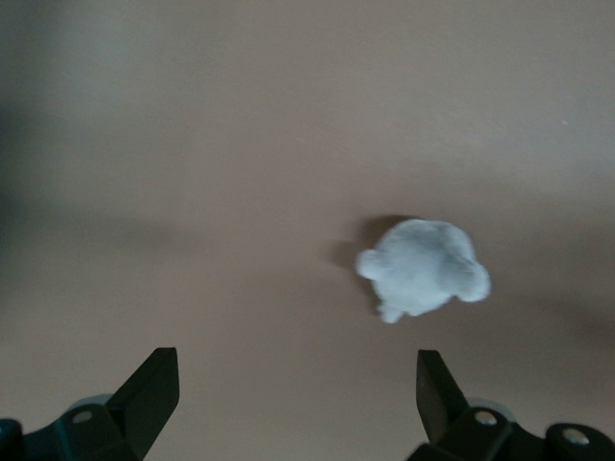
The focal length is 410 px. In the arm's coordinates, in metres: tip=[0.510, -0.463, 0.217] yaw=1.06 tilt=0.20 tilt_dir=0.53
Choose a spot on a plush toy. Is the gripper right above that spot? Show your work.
Plush toy: at (422, 264)
Spot straight below the gripper: (270, 241)
Error right in the picture ~ 0.121 m
Error up in the picture ~ -0.010 m
Picture right, in the arm's axes = (cos(yaw), sin(yaw)) = (cos(1.06), sin(1.06)) = (0.489, 0.872)
Picture up, in the arm's axes = (-sin(yaw), cos(yaw)) = (-0.872, 0.489)
Move = error right * picture right + error up * picture up = 0.121 * (0.489, 0.872) + (-0.010) * (-0.872, 0.489) = (0.068, 0.101) m
Target = tip + move = (0.510, -0.463) + (0.068, 0.101) = (0.578, -0.362) m
Distance to move = sqrt(0.068**2 + 0.101**2) = 0.122 m
Lined up (within 0.02 m)? 0.122 >= 0.02, so no
